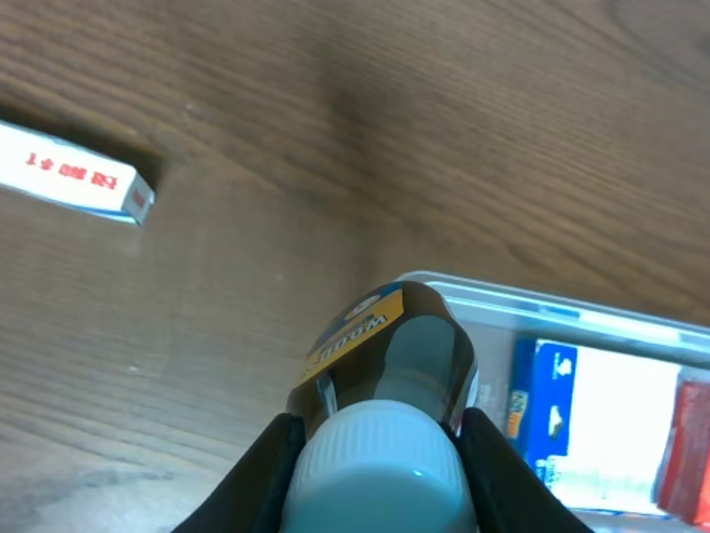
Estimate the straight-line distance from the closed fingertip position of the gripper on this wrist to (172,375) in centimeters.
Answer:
22.6

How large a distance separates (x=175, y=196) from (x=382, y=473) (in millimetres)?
274

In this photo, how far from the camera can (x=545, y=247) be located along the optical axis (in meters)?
0.35

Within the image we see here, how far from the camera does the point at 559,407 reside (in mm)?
298

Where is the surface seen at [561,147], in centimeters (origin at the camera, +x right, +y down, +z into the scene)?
(16.1, -9.3, 37.0)

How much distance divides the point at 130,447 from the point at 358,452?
25.9 centimetres

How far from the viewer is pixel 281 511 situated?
7.2cm

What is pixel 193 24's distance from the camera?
0.32m

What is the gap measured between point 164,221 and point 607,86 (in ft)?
1.18

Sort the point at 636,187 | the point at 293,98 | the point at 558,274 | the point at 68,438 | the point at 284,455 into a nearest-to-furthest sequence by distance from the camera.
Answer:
the point at 284,455, the point at 68,438, the point at 293,98, the point at 558,274, the point at 636,187

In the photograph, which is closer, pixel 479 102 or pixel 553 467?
pixel 553 467

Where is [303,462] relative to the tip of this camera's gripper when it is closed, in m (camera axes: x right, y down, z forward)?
(-0.009, -0.004, -0.022)

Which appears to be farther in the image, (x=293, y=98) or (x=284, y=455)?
(x=293, y=98)

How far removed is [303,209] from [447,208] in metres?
0.10

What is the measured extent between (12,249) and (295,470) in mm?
280

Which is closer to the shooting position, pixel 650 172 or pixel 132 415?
pixel 132 415

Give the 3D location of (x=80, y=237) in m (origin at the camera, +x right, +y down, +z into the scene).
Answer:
(-0.164, -0.017, 0.290)

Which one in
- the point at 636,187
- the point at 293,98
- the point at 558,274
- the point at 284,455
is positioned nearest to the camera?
the point at 284,455

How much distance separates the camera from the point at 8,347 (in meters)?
0.27

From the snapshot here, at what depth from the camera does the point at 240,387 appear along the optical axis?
296mm

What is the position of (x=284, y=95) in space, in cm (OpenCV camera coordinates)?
(-4.8, -11.7, 32.9)

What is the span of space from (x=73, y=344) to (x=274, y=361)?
11.6 cm

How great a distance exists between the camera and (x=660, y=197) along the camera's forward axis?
384 mm

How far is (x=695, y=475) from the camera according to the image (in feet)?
0.94

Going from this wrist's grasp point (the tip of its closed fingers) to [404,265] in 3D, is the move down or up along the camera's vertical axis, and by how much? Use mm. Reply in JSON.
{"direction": "up", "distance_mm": 34}

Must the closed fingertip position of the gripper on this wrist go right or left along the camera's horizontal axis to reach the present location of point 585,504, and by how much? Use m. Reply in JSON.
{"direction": "right", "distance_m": 0.142}

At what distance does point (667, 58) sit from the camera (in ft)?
1.33
